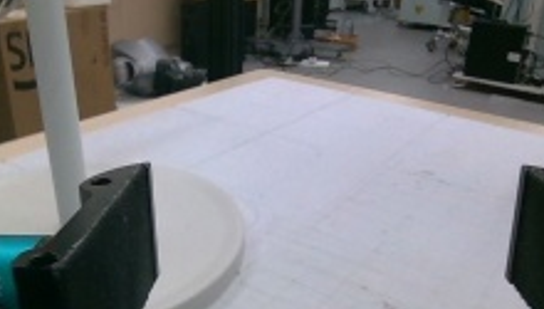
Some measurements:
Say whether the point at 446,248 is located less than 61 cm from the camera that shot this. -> Yes.
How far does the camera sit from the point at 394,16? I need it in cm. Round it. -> 486 cm.
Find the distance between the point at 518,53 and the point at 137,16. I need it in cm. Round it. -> 225 cm.
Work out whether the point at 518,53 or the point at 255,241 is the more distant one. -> The point at 518,53.
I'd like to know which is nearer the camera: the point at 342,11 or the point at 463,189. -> The point at 463,189.
